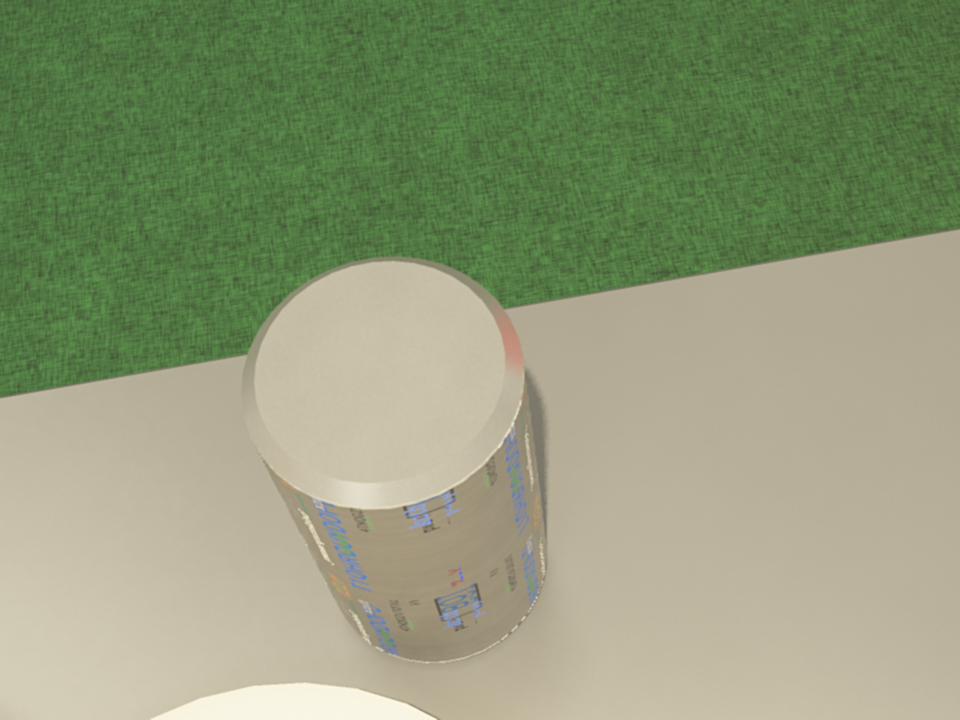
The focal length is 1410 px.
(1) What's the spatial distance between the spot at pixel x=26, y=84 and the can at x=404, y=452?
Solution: 48.5 inches
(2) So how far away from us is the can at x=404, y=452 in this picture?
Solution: 12.3 inches
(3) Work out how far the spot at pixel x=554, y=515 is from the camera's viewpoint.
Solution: 17.1 inches
